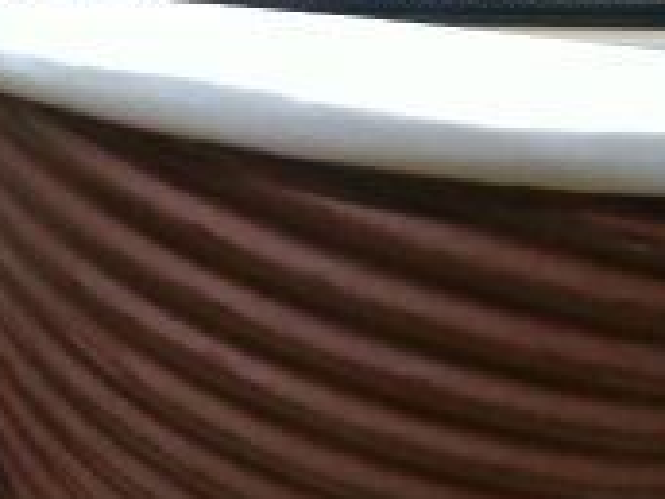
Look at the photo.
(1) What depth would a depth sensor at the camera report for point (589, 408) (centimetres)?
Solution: 5.5cm.
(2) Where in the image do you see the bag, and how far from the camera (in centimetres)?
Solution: Bag not visible.
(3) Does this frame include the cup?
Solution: Yes.
